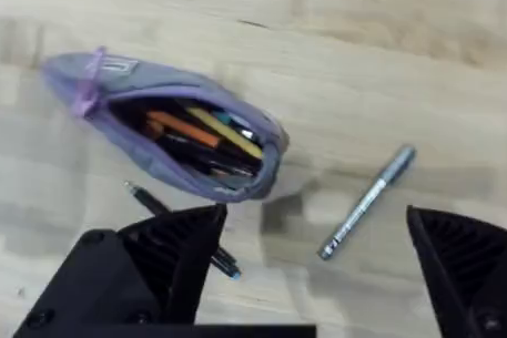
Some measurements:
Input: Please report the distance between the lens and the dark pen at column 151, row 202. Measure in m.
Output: 0.405 m.
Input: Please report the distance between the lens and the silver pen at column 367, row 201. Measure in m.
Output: 0.397 m.
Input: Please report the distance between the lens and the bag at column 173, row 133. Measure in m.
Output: 0.378 m.
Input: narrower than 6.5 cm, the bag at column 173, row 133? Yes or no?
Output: No.
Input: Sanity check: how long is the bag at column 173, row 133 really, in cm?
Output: 22.4 cm.
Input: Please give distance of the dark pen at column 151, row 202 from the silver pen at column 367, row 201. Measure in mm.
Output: 215 mm.
